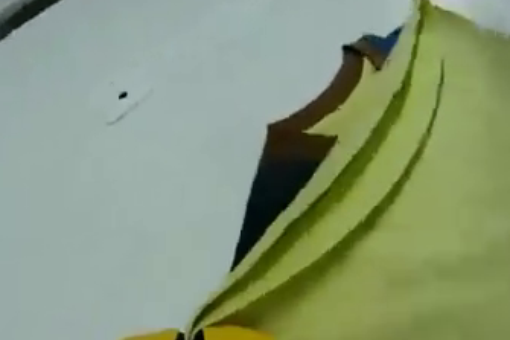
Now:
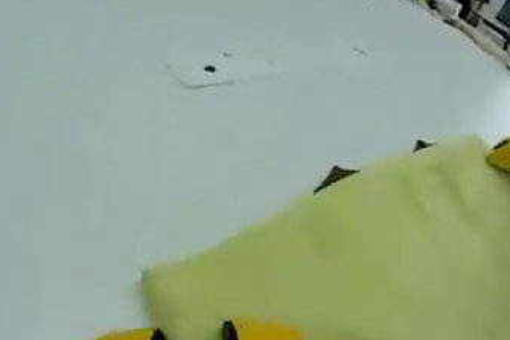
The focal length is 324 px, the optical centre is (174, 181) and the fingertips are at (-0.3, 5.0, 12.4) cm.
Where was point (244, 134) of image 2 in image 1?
[177, 137]
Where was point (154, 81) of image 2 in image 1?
[83, 133]
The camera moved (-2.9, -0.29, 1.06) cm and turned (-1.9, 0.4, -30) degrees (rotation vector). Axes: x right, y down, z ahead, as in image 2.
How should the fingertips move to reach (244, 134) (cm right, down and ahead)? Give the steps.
In image 1: (177, 137)
Lens distortion: small
With the camera's turn undone = (177, 137) rotated by (1.9, -0.4, 30) degrees = (199, 133)
Parallax in x = 199 - 244 = -45 px
Pixels from centre = 199 - 174 = 25 px
Depth = (focal length × move right - pixels from centre × move ahead) / parallax = (324 × (-2.9) - 25 × 1.06) / (-45) = (-939.6 - 26.5) / (-45) = -966.1 / (-45) = 21.5 cm
Right of the camera = (x - centre x) × depth / focal length = (244 - 174) × 21.5 / 324 = 4.6 cm
Down from the camera = (y - centre y) × depth / focal length = (134 - 181) × 21.5 / 324 = -3.1 cm
From the fingertips = (right, down, depth) - fingertips = (4.6, -3.1, 21.5) - (-0.3, 5.0, 12.4) = (4.9, -8.1, 9.1) cm
Between the fingers? no
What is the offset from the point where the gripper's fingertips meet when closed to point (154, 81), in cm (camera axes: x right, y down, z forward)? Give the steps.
In image 1: (83, 133)
Lens distortion: small
With the camera's turn undone = (83, 133) rotated by (1.9, -0.4, 30) degrees = (119, 82)
Parallax in x = 119 - 154 = -35 px
Pixels from centre = 119 - 174 = -55 px
Depth = (focal length × move right - pixels from centre × move ahead) / parallax = (324 × (-2.9) - (-55) × 1.06) / (-35) = (-939.6 - (-58.3)) / (-35) = -881.3 / (-35) = 25.2 cm
Right of the camera ≈ -1.6 cm
Down from the camera ≈ -8.0 cm
From the fingertips = (right, down, depth) - fingertips = (-1.6, -8.0, 25.2) - (-0.3, 5.0, 12.4) = (-1.3, -13.0, 12.8) cm
Between the fingers? no
